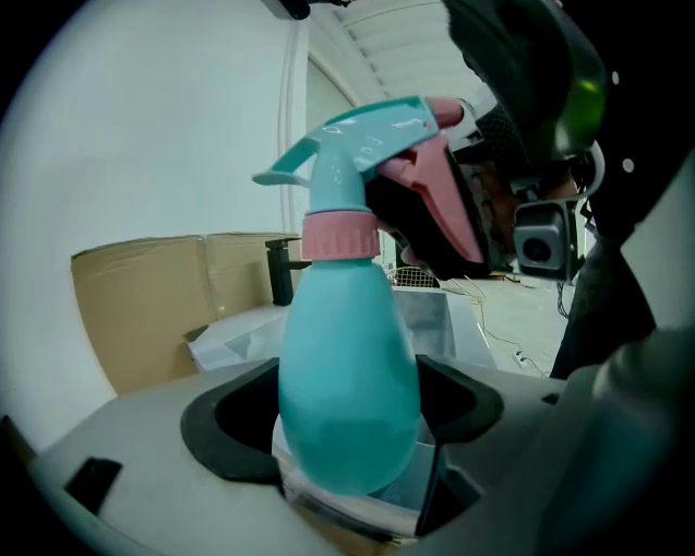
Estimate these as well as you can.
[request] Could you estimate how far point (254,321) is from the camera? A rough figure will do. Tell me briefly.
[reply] In this image, the depth of point (254,321) is roughly 33 cm.
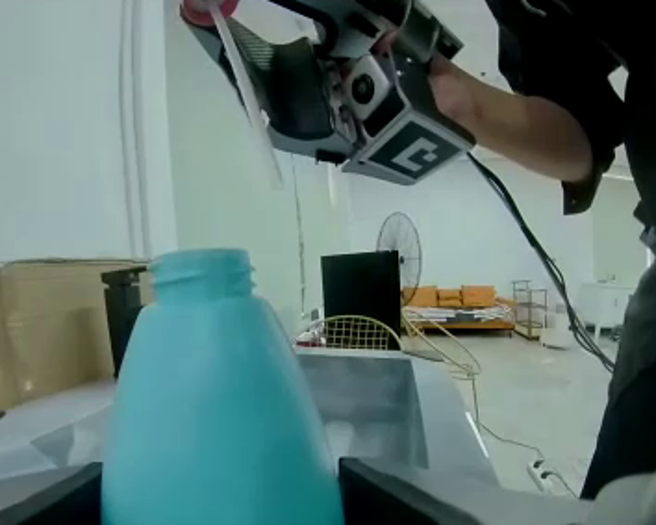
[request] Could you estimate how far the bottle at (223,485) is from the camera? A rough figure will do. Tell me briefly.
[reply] In this image, the depth of the bottle at (223,485) is roughly 5 cm.
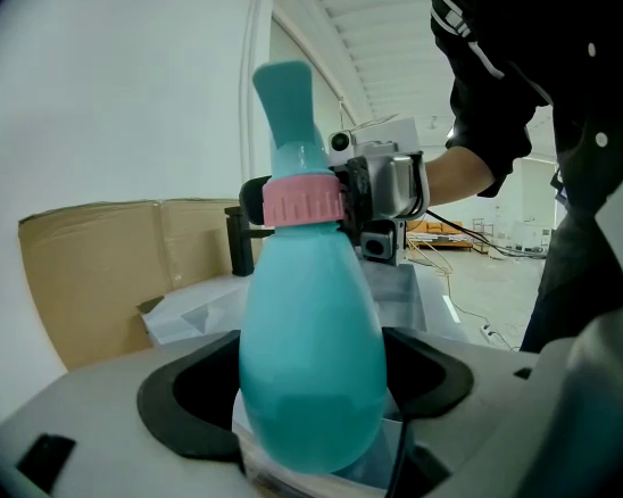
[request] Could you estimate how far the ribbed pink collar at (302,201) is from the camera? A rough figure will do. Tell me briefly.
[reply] In this image, the depth of the ribbed pink collar at (302,201) is roughly 7 cm.
